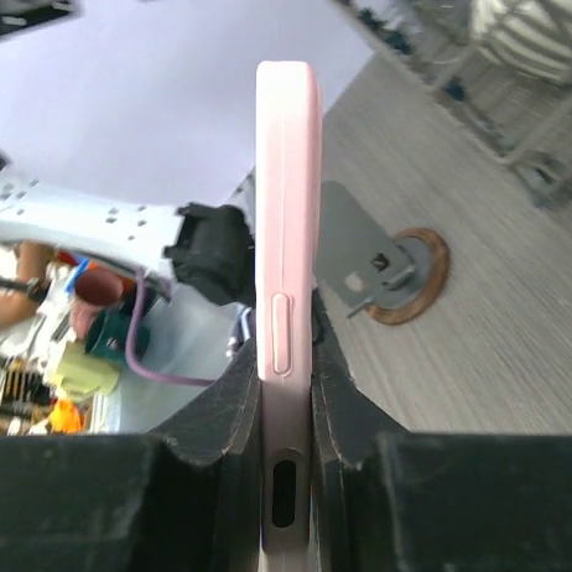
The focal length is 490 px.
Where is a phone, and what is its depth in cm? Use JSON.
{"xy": [289, 93], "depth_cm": 9.4}
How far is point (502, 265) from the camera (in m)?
0.363
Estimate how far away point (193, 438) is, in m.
0.075
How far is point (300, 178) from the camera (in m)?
0.096
